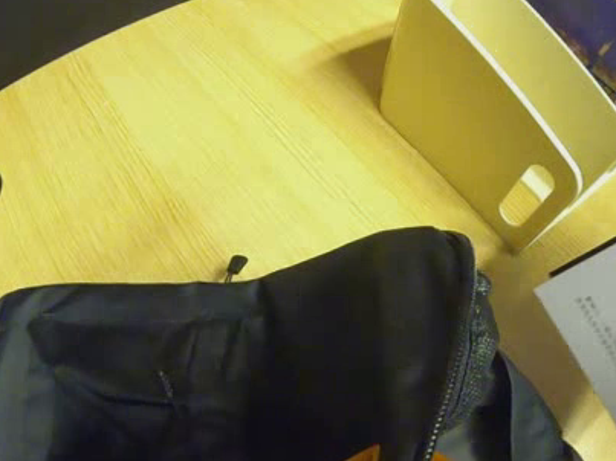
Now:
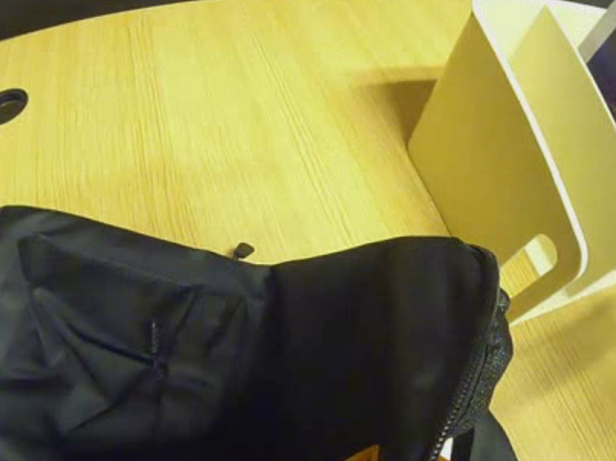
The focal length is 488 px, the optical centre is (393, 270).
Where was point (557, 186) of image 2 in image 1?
[533, 116]
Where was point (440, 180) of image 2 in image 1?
[422, 134]
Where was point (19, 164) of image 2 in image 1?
[22, 241]
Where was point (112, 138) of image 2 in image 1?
[103, 184]
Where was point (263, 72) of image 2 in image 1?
[218, 79]
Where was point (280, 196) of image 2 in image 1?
[282, 192]
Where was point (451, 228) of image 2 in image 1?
[446, 176]
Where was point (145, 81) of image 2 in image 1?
[109, 120]
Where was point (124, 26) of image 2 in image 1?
[63, 74]
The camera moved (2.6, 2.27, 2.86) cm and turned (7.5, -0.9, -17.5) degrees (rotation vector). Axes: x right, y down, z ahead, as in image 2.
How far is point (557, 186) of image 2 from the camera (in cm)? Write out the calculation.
Match in image 1: (533, 116)
Lens distortion: too large to triangulate
Depth ≈ 28.9 cm
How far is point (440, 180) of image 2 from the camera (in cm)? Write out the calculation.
Match in image 1: (422, 134)
Lens distortion: too large to triangulate
Depth ≈ 41.9 cm
